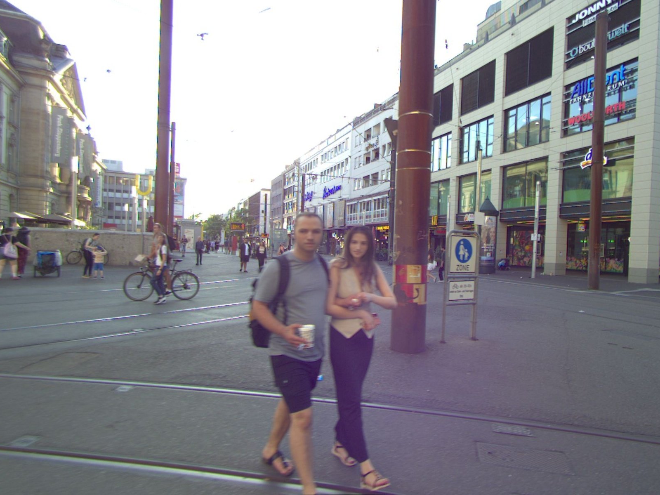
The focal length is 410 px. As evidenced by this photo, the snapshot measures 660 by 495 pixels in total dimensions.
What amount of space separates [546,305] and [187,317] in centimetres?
951

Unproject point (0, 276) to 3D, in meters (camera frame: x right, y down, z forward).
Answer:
(-9.94, 0.83, 12.76)

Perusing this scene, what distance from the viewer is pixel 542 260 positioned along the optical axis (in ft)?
91.3

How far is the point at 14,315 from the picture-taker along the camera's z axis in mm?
7514

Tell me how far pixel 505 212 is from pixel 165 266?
28.1 meters

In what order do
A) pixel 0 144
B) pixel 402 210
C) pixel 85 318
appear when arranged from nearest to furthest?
1. pixel 402 210
2. pixel 85 318
3. pixel 0 144

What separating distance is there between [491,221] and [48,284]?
26042mm

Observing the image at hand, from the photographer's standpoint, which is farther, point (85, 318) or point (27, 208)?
point (27, 208)

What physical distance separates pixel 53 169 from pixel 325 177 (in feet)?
127

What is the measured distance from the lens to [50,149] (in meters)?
47.2

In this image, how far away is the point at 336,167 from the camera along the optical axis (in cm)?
6669

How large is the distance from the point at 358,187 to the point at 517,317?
5047 centimetres

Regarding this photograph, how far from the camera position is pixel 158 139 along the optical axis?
16.4 meters

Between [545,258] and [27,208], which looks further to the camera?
[27,208]

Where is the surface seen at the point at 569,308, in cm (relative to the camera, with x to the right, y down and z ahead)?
(676, 165, 1116)

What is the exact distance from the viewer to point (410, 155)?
563cm

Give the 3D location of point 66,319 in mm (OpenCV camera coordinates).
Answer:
(-4566, 1206, 7269)

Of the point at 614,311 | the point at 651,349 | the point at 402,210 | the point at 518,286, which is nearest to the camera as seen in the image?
the point at 402,210

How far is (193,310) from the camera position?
8.57 m

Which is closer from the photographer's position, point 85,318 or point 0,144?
point 85,318

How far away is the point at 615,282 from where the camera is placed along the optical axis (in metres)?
20.7

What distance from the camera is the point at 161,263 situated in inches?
391

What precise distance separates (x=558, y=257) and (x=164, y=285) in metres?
26.3
